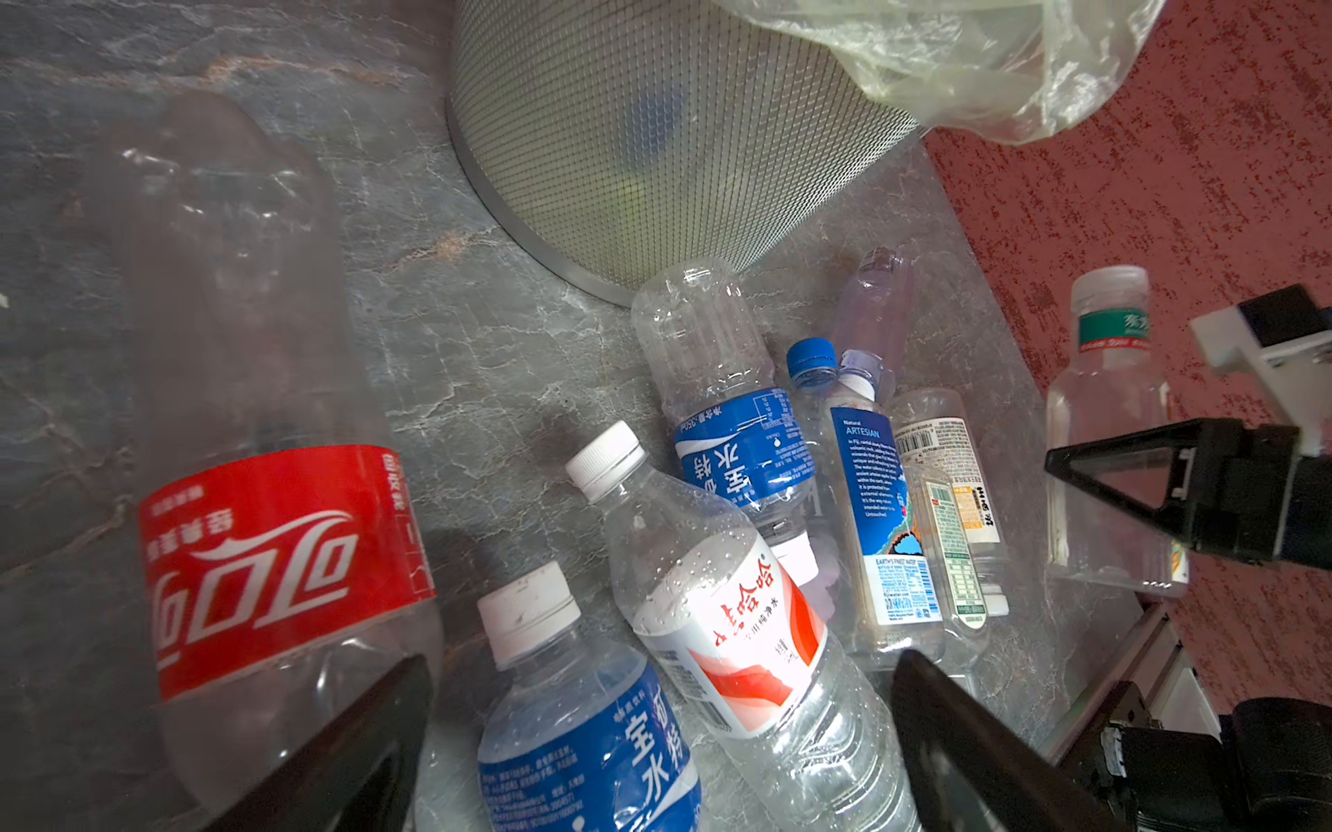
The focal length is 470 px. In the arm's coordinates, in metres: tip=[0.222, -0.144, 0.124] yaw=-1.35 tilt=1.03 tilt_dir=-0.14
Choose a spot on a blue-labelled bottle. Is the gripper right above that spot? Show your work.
Blue-labelled bottle: at (576, 749)
Going straight down, the gripper lands at: (540, 678)
Offset right in the image ≈ 0.008 m
Offset up in the image ≈ -0.017 m
Image right, in the arm's axes = (cos(yaw), sin(yaw)) = (cos(-1.35), sin(-1.35)) = (0.219, -0.976)
Image up, in the arm's axes = (-sin(yaw), cos(yaw)) = (0.976, 0.219)
Move = offset right × image right + offset up × image up = 0.008 × (0.219, -0.976) + (-0.017) × (0.976, 0.219) = (-0.015, -0.012) m
Target = tip + move = (0.222, -0.144) + (-0.015, -0.012) = (0.207, -0.156) m
Length of the move = √((-0.015)² + (-0.012)²) = 0.019 m
Lined up (within 0.02 m)? 0.019 < 0.02, so yes
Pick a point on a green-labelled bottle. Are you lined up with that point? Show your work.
Green-labelled bottle: at (1104, 403)
Going straight down, the gripper lands at: (540, 678)
Offset right in the image ≈ 0.340 m
Offset up in the image ≈ 0.147 m
Image right, in the arm's axes = (cos(yaw), sin(yaw)) = (cos(-1.35), sin(-1.35)) = (0.219, -0.976)
Image up, in the arm's axes = (-sin(yaw), cos(yaw)) = (0.976, 0.219)
Move = offset right × image right + offset up × image up = 0.340 × (0.219, -0.976) + 0.147 × (0.976, 0.219) = (0.218, -0.300) m
Target = tip + move = (0.222, -0.144) + (0.218, -0.300) = (0.440, -0.444) m
Length of the move = √(0.218² + (-0.300)²) = 0.371 m
Lined up (within 0.02 m)? 0.371 ≥ 0.02, so no
